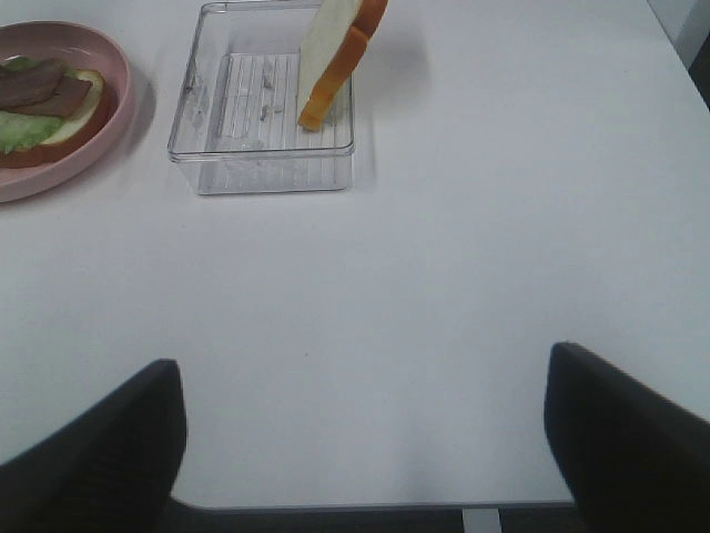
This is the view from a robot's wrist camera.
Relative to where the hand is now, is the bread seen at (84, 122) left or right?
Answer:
Left.
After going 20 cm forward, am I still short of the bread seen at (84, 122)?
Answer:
Yes.
